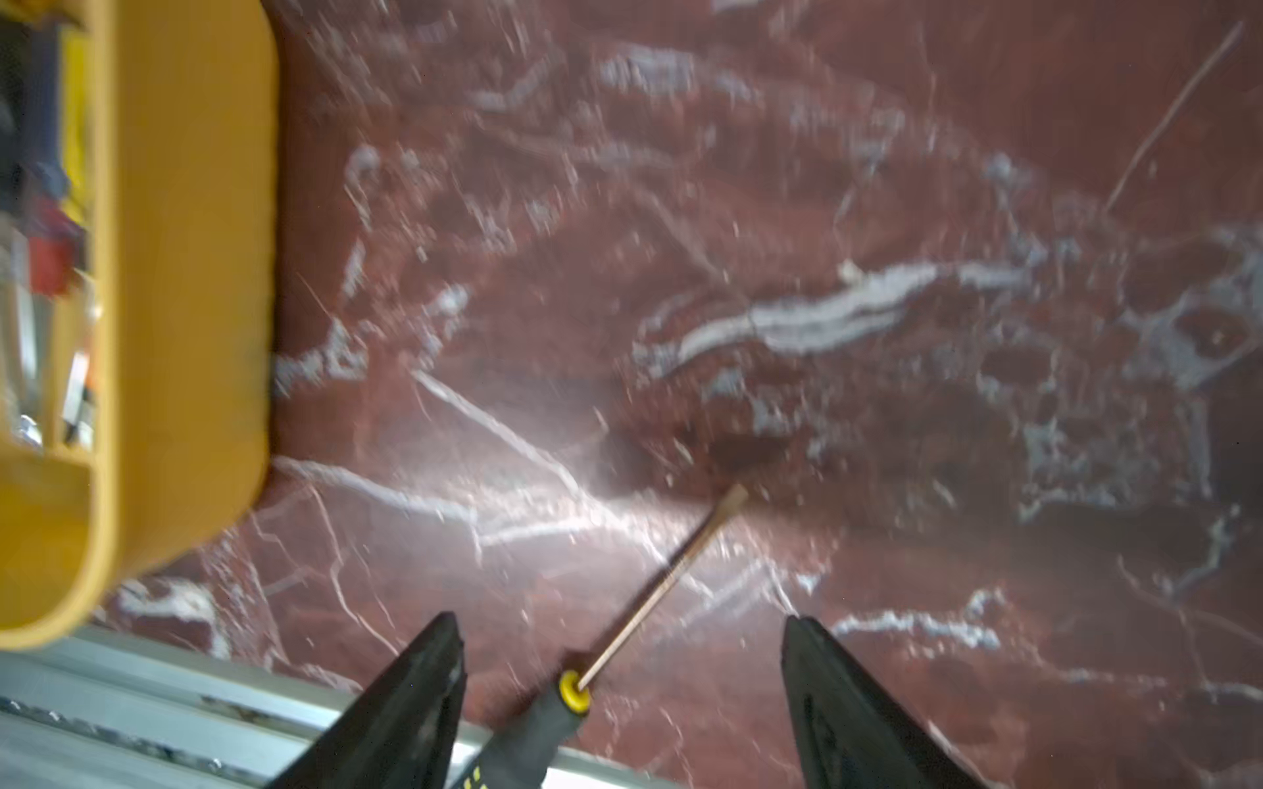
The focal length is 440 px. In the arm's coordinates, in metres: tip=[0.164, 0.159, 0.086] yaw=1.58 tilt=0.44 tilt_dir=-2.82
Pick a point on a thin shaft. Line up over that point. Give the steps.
Thin shaft: pixel (656, 589)
Spot straight below the gripper: (652, 517)
Offset right in the image ~ 0.002 m
Offset up in the image ~ -0.027 m
Image right, in the arm's axes = (cos(yaw), sin(yaw)) = (cos(1.58), sin(1.58)) = (-0.009, 1.000)
Image up, in the arm's axes = (-sin(yaw), cos(yaw)) = (-1.000, -0.009)
Move = offset right * image right + offset up * image up = 0.002 * (-0.009, 1.000) + (-0.027) * (-1.000, -0.009) = (0.027, 0.002) m
Target = tip + move = (0.164, 0.159) + (0.027, 0.002) = (0.191, 0.161) m
Distance to move = sqrt(0.027**2 + 0.002**2) = 0.027 m
Already lined up (within 0.02 m)? 0.027 >= 0.02, so no
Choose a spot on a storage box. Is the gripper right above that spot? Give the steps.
Storage box: pixel (186, 273)
Spot straight below the gripper: (652, 517)
Offset right in the image ~ -0.149 m
Offset up in the image ~ 0.081 m
Image right, in the arm's axes = (cos(yaw), sin(yaw)) = (cos(1.58), sin(1.58)) = (-0.009, 1.000)
Image up, in the arm's axes = (-sin(yaw), cos(yaw)) = (-1.000, -0.009)
Move = offset right * image right + offset up * image up = -0.149 * (-0.009, 1.000) + 0.081 * (-1.000, -0.009) = (-0.080, -0.150) m
Target = tip + move = (0.164, 0.159) + (-0.080, -0.150) = (0.084, 0.009) m
Distance to move = sqrt((-0.080)**2 + (-0.150)**2) = 0.170 m
Lined up (within 0.02 m)? 0.170 >= 0.02, so no
